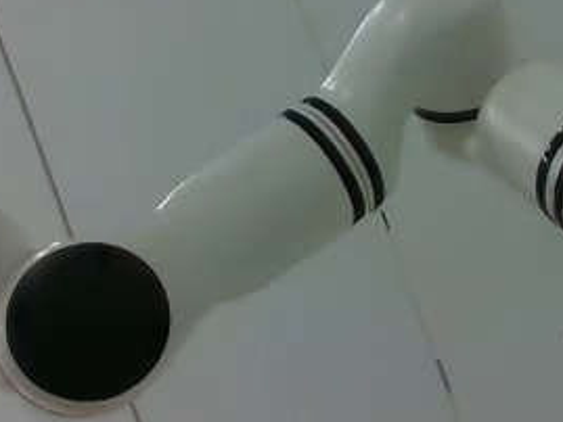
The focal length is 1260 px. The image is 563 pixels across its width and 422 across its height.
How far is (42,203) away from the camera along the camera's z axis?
1.421m

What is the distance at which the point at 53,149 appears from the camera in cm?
142.4

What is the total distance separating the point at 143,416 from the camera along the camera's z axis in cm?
140.5

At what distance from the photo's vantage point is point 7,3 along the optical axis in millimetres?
1435

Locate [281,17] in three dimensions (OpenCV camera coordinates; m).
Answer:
(0.000, -0.215, 1.404)

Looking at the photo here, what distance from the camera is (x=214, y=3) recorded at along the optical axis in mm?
1412

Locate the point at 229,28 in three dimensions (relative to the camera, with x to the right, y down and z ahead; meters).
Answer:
(-0.058, -0.203, 1.409)

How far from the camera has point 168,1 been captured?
141.7 cm

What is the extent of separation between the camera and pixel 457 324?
4.502 ft

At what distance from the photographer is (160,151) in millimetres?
1411

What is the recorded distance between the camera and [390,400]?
4.516 ft

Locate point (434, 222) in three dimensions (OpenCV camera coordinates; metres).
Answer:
(0.167, 0.013, 1.381)
